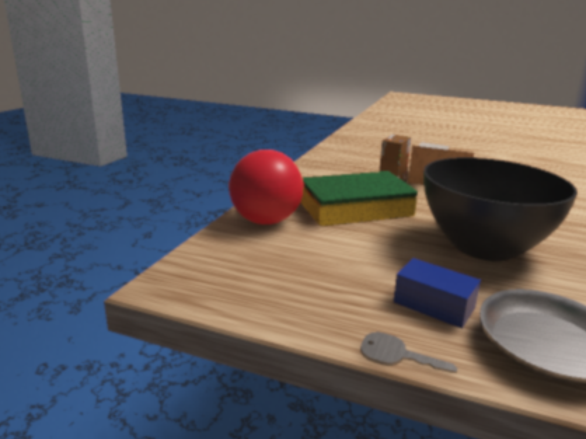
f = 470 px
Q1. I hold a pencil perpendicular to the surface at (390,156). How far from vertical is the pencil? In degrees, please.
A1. 90 deg

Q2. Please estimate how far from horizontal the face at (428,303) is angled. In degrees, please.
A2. 90 deg

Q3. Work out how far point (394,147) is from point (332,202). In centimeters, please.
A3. 15.2 centimeters

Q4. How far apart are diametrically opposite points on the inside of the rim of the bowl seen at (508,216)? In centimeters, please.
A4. 12.5 centimeters

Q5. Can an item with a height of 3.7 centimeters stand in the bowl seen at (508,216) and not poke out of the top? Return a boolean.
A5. true

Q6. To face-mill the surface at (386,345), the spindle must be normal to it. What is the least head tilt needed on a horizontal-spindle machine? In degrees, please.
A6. 90 deg

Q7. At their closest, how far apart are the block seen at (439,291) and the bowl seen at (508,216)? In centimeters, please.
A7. 5.2 centimeters

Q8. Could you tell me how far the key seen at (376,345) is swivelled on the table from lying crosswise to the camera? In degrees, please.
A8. 26 deg

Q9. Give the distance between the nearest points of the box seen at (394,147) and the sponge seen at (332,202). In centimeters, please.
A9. 3.1 centimeters

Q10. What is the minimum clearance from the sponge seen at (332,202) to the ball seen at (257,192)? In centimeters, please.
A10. 1.2 centimeters

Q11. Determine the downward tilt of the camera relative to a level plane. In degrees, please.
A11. 24 deg

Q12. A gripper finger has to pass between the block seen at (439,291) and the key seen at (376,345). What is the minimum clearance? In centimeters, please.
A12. 3.9 centimeters

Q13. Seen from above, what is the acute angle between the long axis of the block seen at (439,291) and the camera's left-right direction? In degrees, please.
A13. 37 deg

